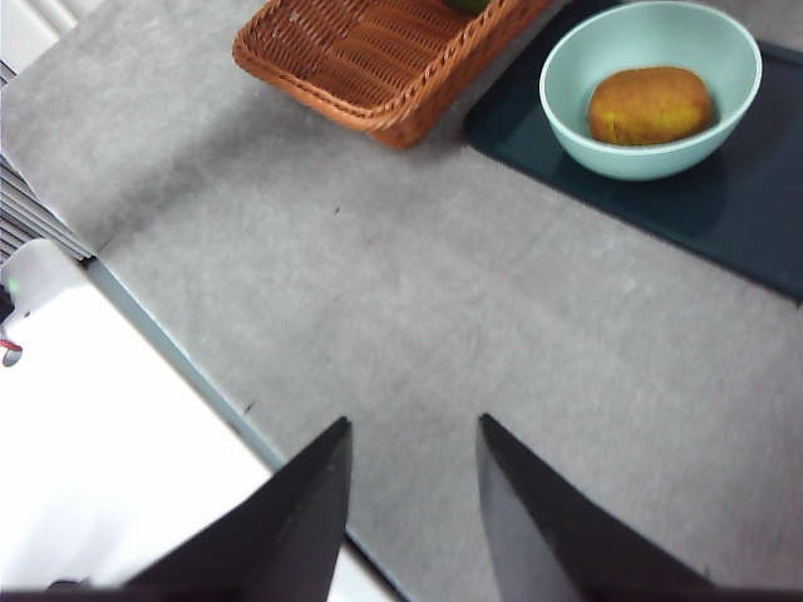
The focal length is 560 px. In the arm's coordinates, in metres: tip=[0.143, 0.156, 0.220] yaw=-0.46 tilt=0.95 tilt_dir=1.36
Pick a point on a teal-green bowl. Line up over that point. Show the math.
Teal-green bowl: pixel (627, 38)
Where the gripper would land: (537, 550)
Gap right in the image ≈ 0.095 m
Gap up in the image ≈ 0.298 m
Image right, in the arm's axes = (cos(yaw), sin(yaw)) = (cos(-0.46), sin(-0.46)) = (0.896, -0.444)
Image up, in the arm's axes = (-sin(yaw), cos(yaw)) = (0.444, 0.896)
Move = gap right · image right + gap up · image up = 0.095 · (0.896, -0.444) + 0.298 · (0.444, 0.896) = (0.217, 0.225) m
New position = tip + move = (0.143, 0.156) + (0.217, 0.225) = (0.360, 0.381) m
Length of the move = √(0.217² + 0.225²) = 0.313 m
Lined up before moving (within 0.02 m)? 0.313 ≥ 0.02, so no
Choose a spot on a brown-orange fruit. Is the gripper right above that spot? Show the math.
Brown-orange fruit: pixel (650, 107)
Where the gripper would land: (537, 550)
Gap right in the image ≈ 0.096 m
Gap up in the image ≈ 0.230 m
Image right, in the arm's axes = (cos(yaw), sin(yaw)) = (cos(-0.46), sin(-0.46)) = (0.896, -0.444)
Image up, in the arm's axes = (-sin(yaw), cos(yaw)) = (0.444, 0.896)
Move = gap right · image right + gap up · image up = 0.096 · (0.896, -0.444) + 0.230 · (0.444, 0.896) = (0.188, 0.163) m
New position = tip + move = (0.143, 0.156) + (0.188, 0.163) = (0.331, 0.319) m
Length of the move = √(0.188² + 0.163²) = 0.249 m
Lined up (within 0.02 m)? 0.249 ≥ 0.02, so no
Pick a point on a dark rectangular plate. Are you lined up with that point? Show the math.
Dark rectangular plate: pixel (740, 188)
Where the gripper would land: (537, 550)
Gap right in the image ≈ 0.142 m
Gap up in the image ≈ 0.197 m
Image right, in the arm's axes = (cos(yaw), sin(yaw)) = (cos(-0.46), sin(-0.46)) = (0.896, -0.444)
Image up, in the arm's axes = (-sin(yaw), cos(yaw)) = (0.444, 0.896)
Move = gap right · image right + gap up · image up = 0.142 · (0.896, -0.444) + 0.197 · (0.444, 0.896) = (0.215, 0.113) m
New position = tip + move = (0.143, 0.156) + (0.215, 0.113) = (0.358, 0.269) m
Length of the move = √(0.215² + 0.113²) = 0.243 m
Lined up (within 0.02 m)? 0.243 ≥ 0.02, so no
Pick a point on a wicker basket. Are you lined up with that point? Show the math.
Wicker basket: pixel (363, 52)
Where the gripper would land: (537, 550)
Gap right in the image ≈ -0.105 m
Gap up in the image ≈ 0.396 m
Image right, in the arm's axes = (cos(yaw), sin(yaw)) = (cos(-0.46), sin(-0.46)) = (0.896, -0.444)
Image up, in the arm's axes = (-sin(yaw), cos(yaw)) = (0.444, 0.896)
Move = gap right · image right + gap up · image up = -0.105 · (0.896, -0.444) + 0.396 · (0.444, 0.896) = (0.082, 0.401) m
New position = tip + move = (0.143, 0.156) + (0.082, 0.401) = (0.225, 0.557) m
Length of the move = √(0.082² + 0.401²) = 0.409 m
Lined up (within 0.02 m)? 0.409 ≥ 0.02, so no
